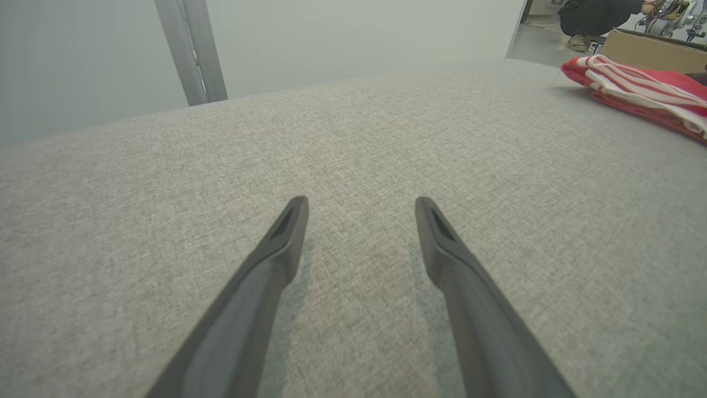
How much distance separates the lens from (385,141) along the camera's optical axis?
181 mm

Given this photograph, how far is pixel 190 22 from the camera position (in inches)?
17.54

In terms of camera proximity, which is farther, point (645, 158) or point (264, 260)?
point (645, 158)

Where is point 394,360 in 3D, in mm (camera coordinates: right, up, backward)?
(13, -53, -82)

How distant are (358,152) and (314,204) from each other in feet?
0.177

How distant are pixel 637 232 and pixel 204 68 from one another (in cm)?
61.1

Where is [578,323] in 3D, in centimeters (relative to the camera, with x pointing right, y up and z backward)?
(8.2, -4.8, -9.4)

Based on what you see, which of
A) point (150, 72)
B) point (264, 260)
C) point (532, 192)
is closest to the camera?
point (264, 260)

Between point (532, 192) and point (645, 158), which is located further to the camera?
point (645, 158)

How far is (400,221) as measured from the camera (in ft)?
0.412

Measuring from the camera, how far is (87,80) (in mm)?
404

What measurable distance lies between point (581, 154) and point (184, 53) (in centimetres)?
57.5

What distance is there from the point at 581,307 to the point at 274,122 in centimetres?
20.1

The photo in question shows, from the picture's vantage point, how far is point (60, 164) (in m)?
0.155

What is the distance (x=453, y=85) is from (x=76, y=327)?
1.103ft

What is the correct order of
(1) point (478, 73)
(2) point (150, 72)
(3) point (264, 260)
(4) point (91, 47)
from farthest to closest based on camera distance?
(2) point (150, 72) → (4) point (91, 47) → (1) point (478, 73) → (3) point (264, 260)

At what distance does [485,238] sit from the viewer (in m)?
0.121

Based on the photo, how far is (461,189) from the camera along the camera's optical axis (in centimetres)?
14.6

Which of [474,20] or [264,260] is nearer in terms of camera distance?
[264,260]

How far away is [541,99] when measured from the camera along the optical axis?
27.3 cm

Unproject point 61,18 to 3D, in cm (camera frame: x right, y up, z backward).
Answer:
(-41.0, 24.3, -35.0)

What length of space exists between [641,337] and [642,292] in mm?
23

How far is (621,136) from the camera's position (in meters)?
0.217
